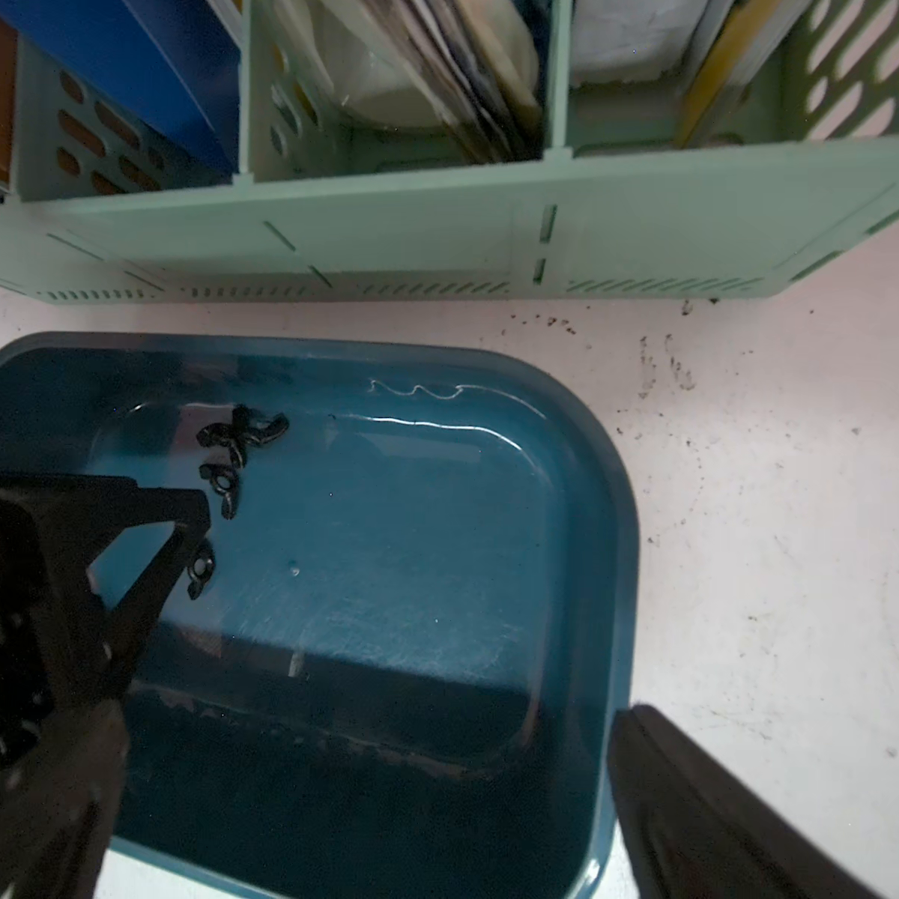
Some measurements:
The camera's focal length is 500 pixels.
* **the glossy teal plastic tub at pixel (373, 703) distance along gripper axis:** 85 mm.
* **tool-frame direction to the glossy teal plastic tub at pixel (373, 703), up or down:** Down.
